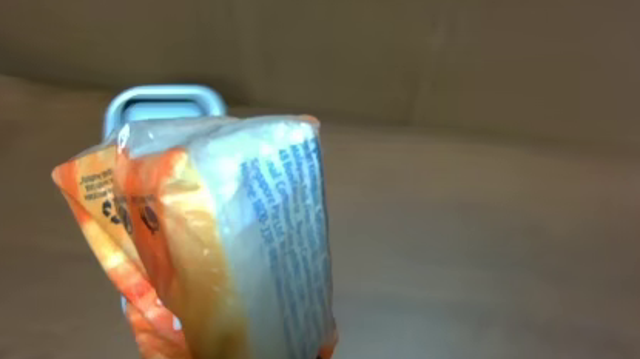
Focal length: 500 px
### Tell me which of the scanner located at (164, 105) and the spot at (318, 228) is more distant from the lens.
scanner located at (164, 105)

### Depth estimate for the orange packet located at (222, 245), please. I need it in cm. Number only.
6.3

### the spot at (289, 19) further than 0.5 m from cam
no

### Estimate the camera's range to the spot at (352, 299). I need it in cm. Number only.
40.0

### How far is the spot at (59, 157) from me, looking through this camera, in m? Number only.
0.450

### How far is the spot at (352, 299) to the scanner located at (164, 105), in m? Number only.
0.210

